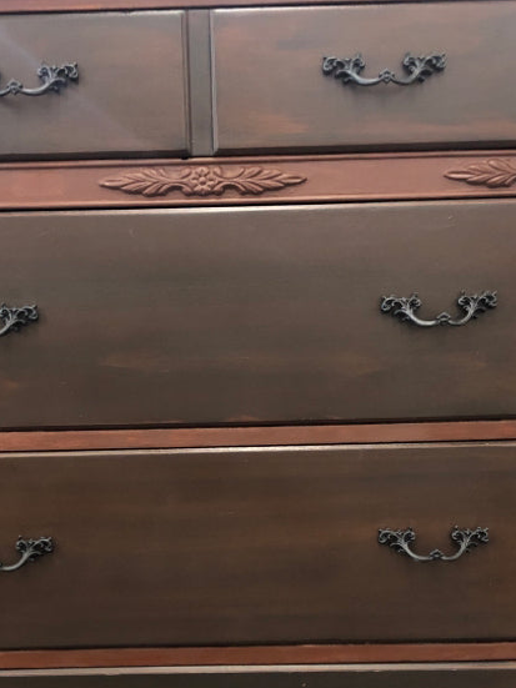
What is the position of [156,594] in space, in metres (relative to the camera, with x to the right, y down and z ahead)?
(-0.13, 0.31, 1.18)

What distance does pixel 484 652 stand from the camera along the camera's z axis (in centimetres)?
120

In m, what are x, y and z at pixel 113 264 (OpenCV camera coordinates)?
(-0.17, -0.09, 1.13)

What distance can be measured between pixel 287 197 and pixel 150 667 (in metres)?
0.61

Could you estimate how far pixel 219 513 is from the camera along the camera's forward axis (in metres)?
1.17

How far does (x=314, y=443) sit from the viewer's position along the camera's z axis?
1169 mm

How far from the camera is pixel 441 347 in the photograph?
1156 mm

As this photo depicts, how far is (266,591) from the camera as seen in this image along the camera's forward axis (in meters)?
1.19

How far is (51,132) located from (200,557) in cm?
53

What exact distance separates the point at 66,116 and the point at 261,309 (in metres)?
0.31

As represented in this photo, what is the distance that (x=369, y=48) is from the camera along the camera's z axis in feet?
3.64

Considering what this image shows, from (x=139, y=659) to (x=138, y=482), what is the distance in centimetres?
24

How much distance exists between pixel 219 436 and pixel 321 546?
19 cm

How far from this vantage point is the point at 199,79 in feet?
3.63

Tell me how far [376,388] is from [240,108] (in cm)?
36

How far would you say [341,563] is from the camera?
1187 mm

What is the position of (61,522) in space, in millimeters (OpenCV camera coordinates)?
(-241, 219, 1172)

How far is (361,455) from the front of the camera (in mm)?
1169
